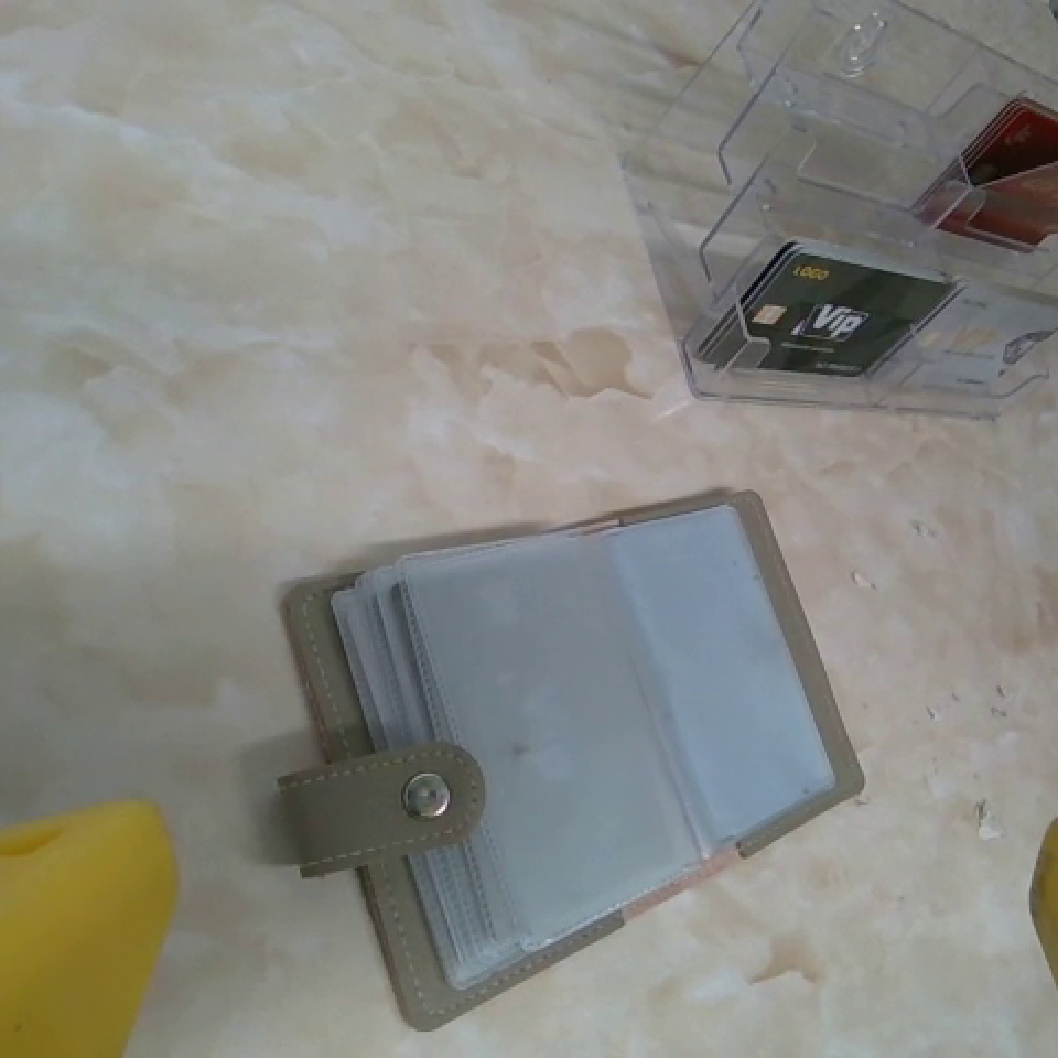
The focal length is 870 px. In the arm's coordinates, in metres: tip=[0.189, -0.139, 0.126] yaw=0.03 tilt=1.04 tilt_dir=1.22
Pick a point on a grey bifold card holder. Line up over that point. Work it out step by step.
Grey bifold card holder: at (569, 750)
Where the gripper would land: (303, 908)
Gap right in the image ≈ 0.057 m
Gap up in the image ≈ 0.039 m
Image right, in the arm's axes = (cos(yaw), sin(yaw)) = (cos(0.03), sin(0.03)) = (1.000, 0.030)
Image up, in the arm's axes = (-sin(yaw), cos(yaw)) = (-0.030, 1.000)
Move = gap right * image right + gap up * image up = 0.057 * (1.000, 0.030) + 0.039 * (-0.030, 1.000) = (0.056, 0.041) m
New position = tip + move = (0.189, -0.139) + (0.056, 0.041) = (0.245, -0.098) m
Length of the move = sqrt(0.056^2 + 0.041^2) = 0.069 m
Lined up before moving (within 0.02 m)? 0.069 >= 0.02, so no
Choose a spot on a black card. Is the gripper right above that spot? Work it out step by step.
Black card: at (823, 325)
Where the gripper would land: (303, 908)
Gap right in the image ≈ 0.147 m
Gap up in the image ≈ 0.203 m
Image right, in the arm's axes = (cos(yaw), sin(yaw)) = (cos(0.03), sin(0.03)) = (1.000, 0.030)
Image up, in the arm's axes = (-sin(yaw), cos(yaw)) = (-0.030, 1.000)
Move = gap right * image right + gap up * image up = 0.147 * (1.000, 0.030) + 0.203 * (-0.030, 1.000) = (0.141, 0.207) m
New position = tip + move = (0.189, -0.139) + (0.141, 0.207) = (0.330, 0.068) m
Length of the move = sqrt(0.141^2 + 0.207^2) = 0.250 m
Lined up (within 0.02 m)? 0.250 >= 0.02, so no
